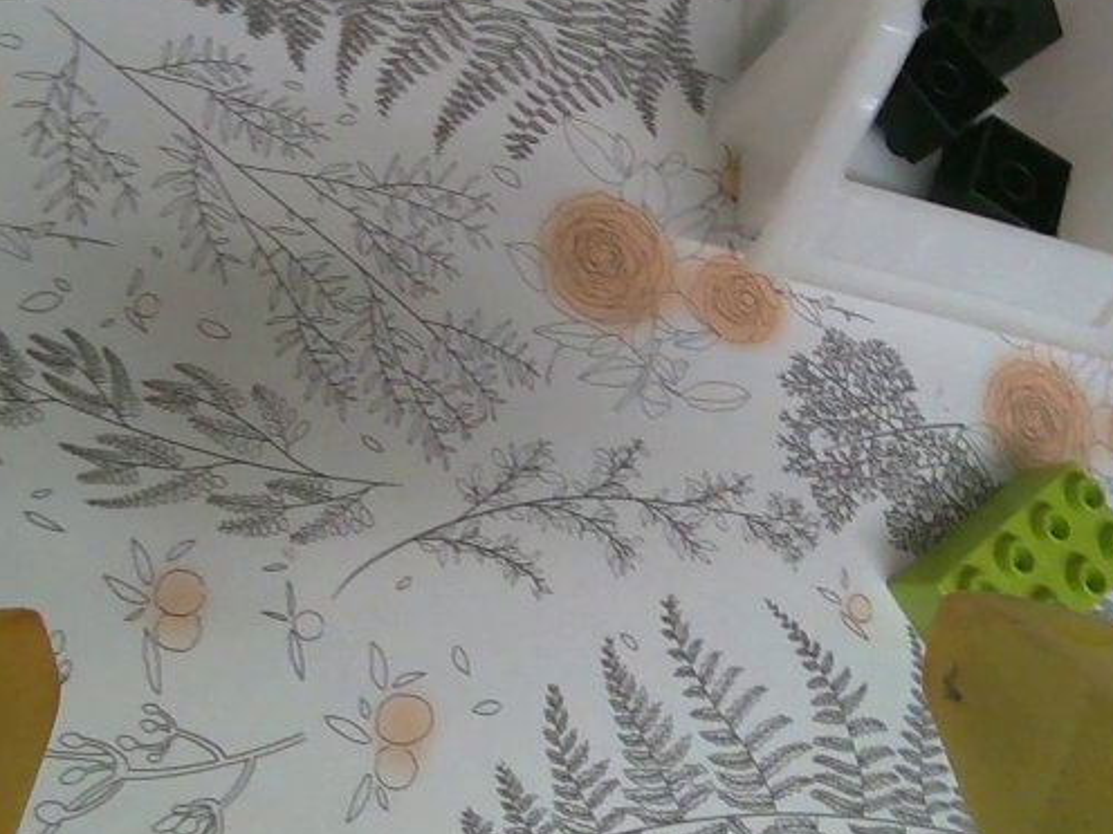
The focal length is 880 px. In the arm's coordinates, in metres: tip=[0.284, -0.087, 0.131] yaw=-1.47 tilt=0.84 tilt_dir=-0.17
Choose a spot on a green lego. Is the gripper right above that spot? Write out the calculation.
Green lego: at (1044, 539)
Where the gripper would land: (342, 643)
Error right in the picture ≈ 0.181 m
Error up in the picture ≈ 0.024 m
Picture right, in the arm's axes = (cos(yaw), sin(yaw)) = (cos(-1.47), sin(-1.47)) = (0.101, -0.995)
Picture up, in the arm's axes = (-sin(yaw), cos(yaw)) = (0.995, 0.101)
Move = error right · picture right + error up · picture up = 0.181 · (0.101, -0.995) + 0.024 · (0.995, 0.101) = (0.042, -0.178) m
New position = tip + move = (0.284, -0.087) + (0.042, -0.178) = (0.326, -0.265) m
Length of the move = √(0.042² + (-0.178)²) = 0.183 m
Lined up (within 0.02 m)? 0.183 ≥ 0.02, so no
